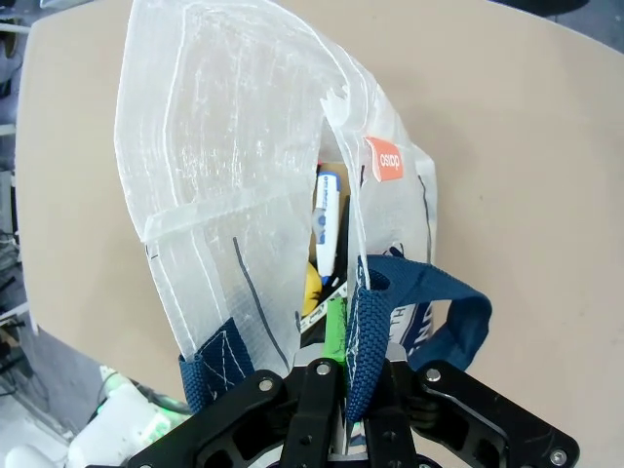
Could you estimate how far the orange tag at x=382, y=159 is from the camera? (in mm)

About 137 mm.

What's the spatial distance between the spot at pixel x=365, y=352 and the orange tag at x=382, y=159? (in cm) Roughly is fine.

About 8 cm.

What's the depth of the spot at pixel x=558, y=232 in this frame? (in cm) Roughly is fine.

About 31 cm.

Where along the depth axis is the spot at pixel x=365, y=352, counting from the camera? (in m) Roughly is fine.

About 0.10 m.

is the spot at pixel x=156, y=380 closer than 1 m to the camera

Yes.

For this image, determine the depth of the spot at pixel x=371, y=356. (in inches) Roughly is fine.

About 4 in.

